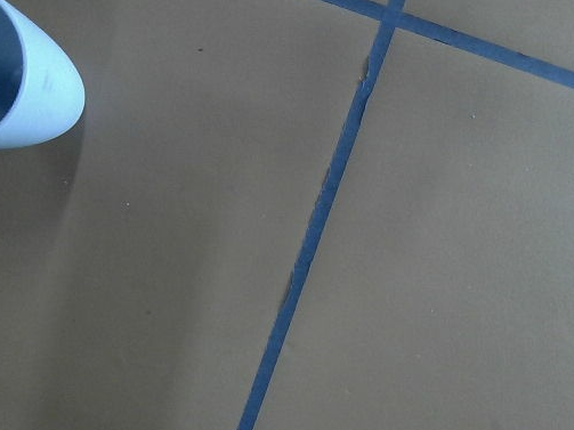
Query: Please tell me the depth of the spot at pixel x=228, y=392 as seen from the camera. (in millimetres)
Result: approximately 357mm
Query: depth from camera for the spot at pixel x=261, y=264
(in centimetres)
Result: approximately 35.0cm
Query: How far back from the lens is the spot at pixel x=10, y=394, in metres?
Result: approximately 0.354m
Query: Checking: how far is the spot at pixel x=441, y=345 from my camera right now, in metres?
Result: approximately 0.356m
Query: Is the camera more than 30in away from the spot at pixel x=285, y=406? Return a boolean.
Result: false
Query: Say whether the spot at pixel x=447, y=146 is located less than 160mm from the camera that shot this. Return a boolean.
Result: false
